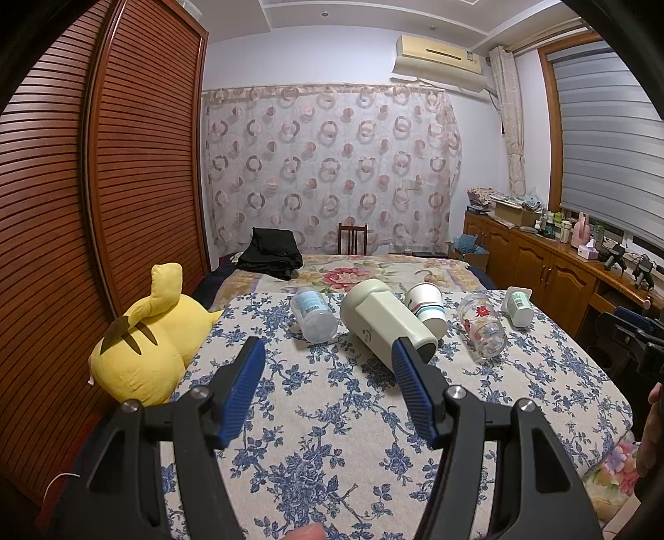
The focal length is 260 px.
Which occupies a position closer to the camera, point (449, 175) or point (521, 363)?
point (521, 363)

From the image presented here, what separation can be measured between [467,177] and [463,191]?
14.3 centimetres

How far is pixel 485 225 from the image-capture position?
1.828 m

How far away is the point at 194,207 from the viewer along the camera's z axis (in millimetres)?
1129

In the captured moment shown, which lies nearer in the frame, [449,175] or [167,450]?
[167,450]

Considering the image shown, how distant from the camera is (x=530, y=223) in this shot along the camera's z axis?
140.6 cm

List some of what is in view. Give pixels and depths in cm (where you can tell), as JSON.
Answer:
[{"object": "slatted wardrobe", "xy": [104, 187]}, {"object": "blue-flowered cloth", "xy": [332, 415], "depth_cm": 25.2}, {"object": "large cream mug", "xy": [386, 328], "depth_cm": 30.3}, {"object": "printed glass", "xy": [484, 328]}, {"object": "striped paper cup", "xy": [428, 307], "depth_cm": 36.8}, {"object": "clear plastic bottle", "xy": [313, 315]}]

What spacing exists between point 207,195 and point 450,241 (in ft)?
7.414

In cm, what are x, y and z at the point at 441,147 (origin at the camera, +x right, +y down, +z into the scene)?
(98.3, -113.2, 188.2)

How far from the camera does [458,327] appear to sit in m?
0.403

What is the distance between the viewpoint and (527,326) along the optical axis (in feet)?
1.258

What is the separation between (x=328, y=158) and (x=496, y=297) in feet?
5.989

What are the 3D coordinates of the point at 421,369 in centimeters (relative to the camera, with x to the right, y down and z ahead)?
(3.5, 3.6, 8.9)

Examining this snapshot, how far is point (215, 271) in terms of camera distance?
1186 millimetres

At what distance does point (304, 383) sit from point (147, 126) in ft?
3.306

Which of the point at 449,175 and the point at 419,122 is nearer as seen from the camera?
the point at 419,122

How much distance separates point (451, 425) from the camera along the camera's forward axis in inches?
2.49

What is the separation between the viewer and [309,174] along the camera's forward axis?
6.567ft
